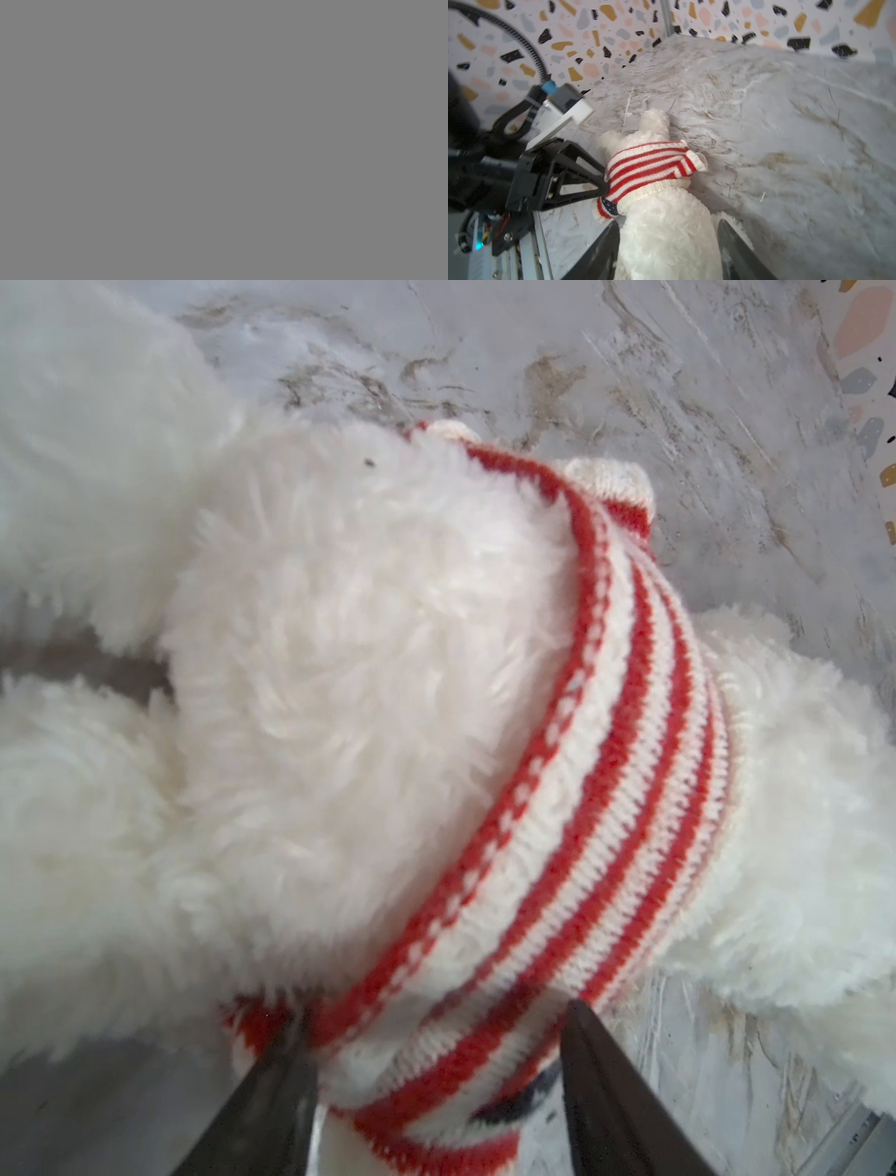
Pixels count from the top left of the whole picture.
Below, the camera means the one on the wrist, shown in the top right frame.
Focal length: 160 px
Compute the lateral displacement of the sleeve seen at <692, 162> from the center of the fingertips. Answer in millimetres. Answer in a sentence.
The TCP must translate sideways to align with the sleeve seen at <692, 162>, by 37 millimetres to the right.
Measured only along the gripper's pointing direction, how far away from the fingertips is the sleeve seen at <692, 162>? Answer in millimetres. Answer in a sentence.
Along the gripper's pointing direction, the sleeve seen at <692, 162> lies ahead of the fingertips by 122 millimetres.
